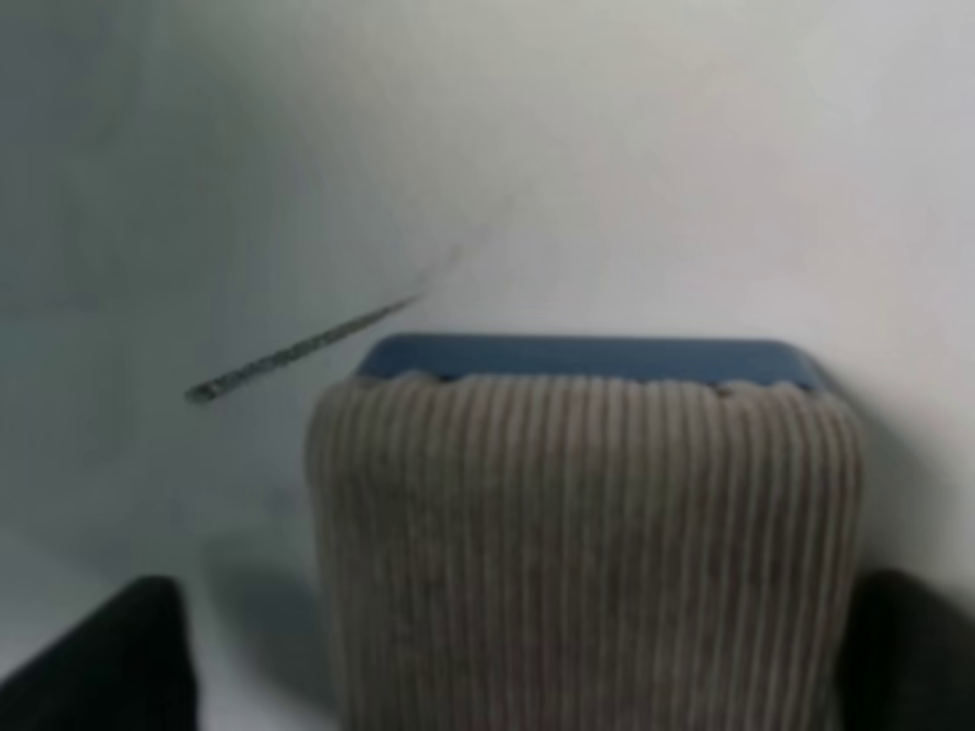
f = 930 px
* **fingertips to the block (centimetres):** 2.7
